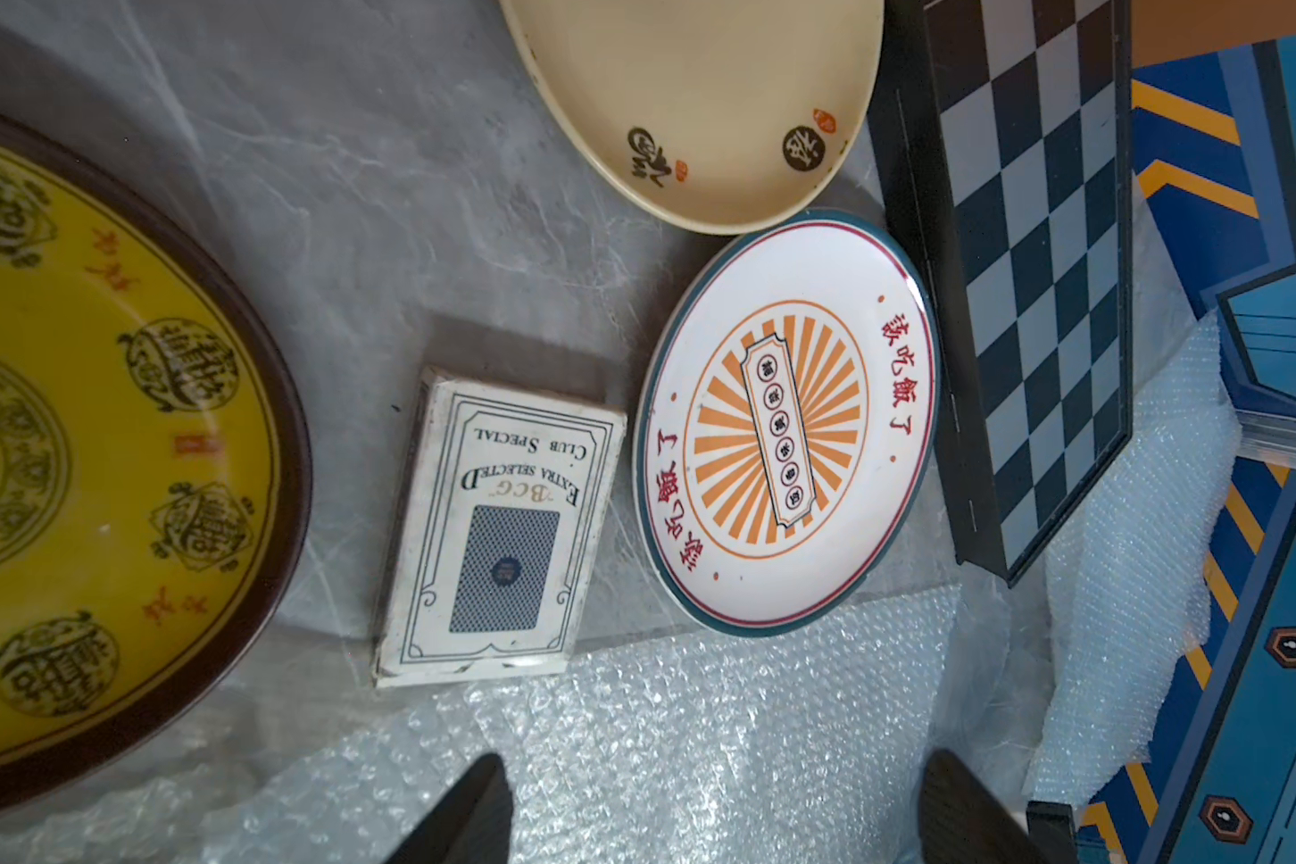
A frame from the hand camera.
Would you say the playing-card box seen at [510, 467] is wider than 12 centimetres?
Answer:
No
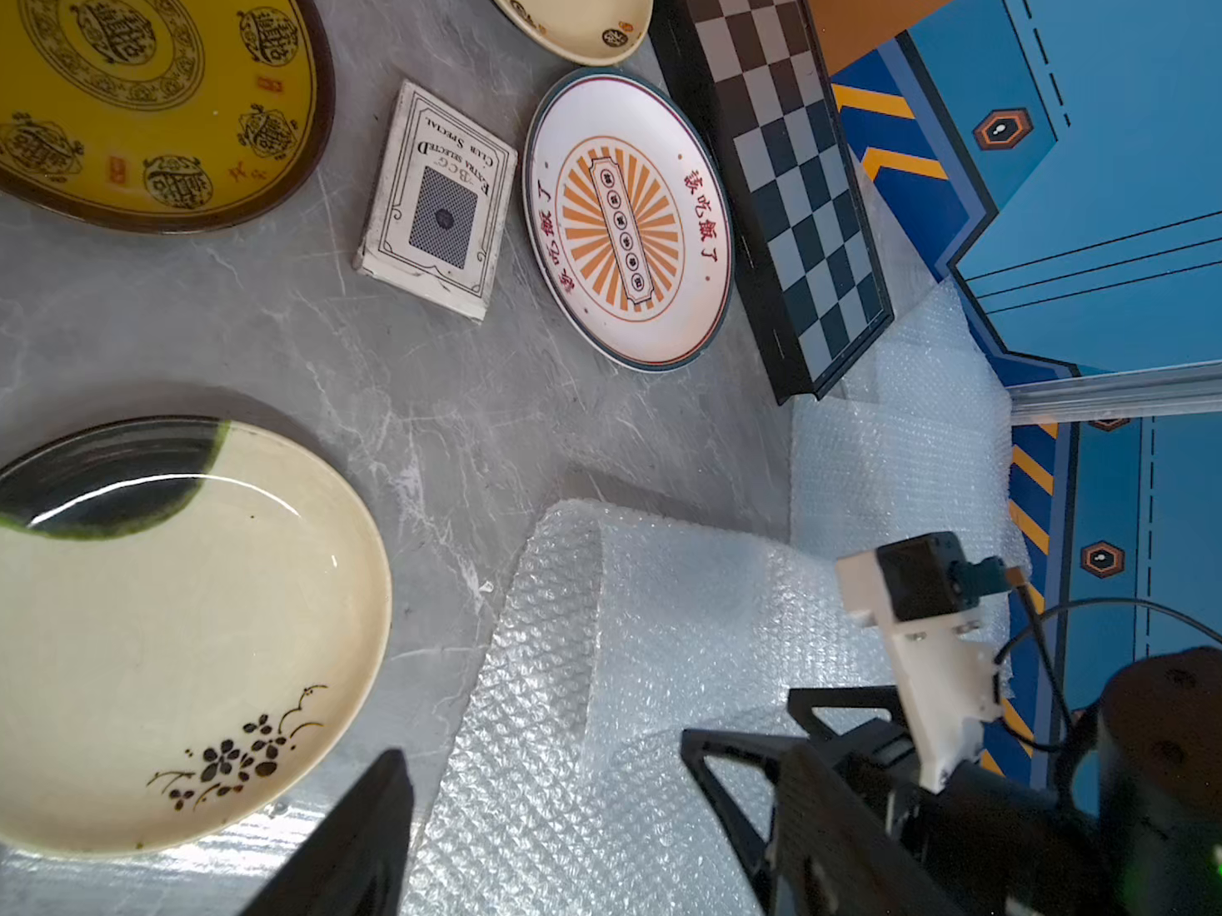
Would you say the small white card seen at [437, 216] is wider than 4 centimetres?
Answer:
Yes
